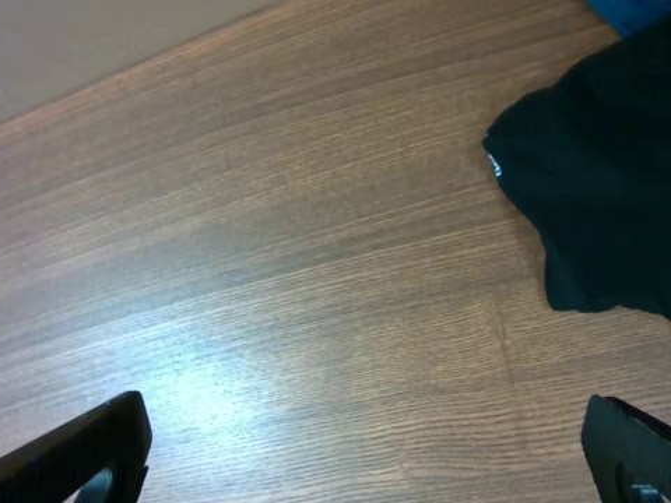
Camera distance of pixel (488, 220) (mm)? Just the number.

287

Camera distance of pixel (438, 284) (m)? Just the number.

0.289

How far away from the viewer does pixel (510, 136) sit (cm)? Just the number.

27.6

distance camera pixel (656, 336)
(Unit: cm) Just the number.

24.0

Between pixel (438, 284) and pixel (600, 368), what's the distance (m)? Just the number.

0.106

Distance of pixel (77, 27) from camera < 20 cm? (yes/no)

No

